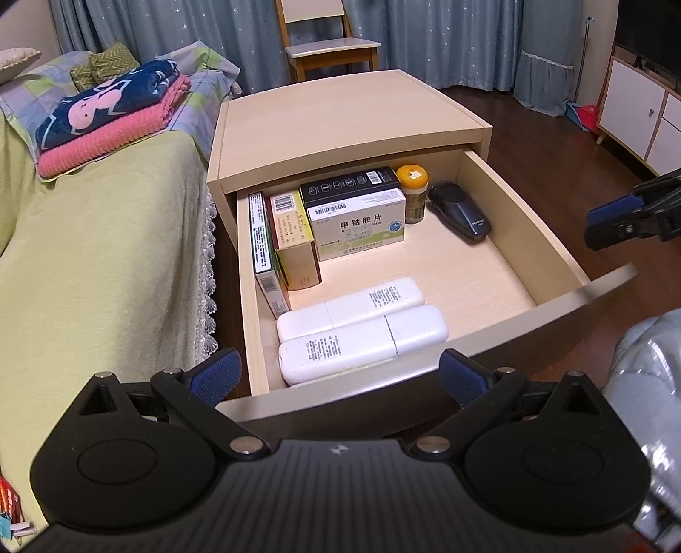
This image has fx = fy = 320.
Comparing point <268, 401> and the green cover located at <106, 255>, the more distant object is the green cover located at <106, 255>.
The bedside cabinet located at <340, 114> appears at a camera distance of 453 millimeters.
In the real scene, the light wood drawer located at <523, 221> and the bedside cabinet located at <340, 114> are separated by 309 millimeters, point to point.
Point <243, 77> is more remote from the camera than the wooden chair located at <332, 46> by 291 millimeters.
The camera depth at the light wood drawer located at <523, 221> is 347 millimeters.
The segment joining the yellow-lidded jar located at <413, 191> and the wooden chair located at <332, 46> has a length of 1238 millimeters.
Of point <432, 343> and the black shaver located at <461, 212>, the one sitting further away is the black shaver located at <461, 212>.
Of the yellow-lidded jar located at <413, 191> and point <212, 344>, the one in front from the camera's view is the yellow-lidded jar located at <413, 191>.
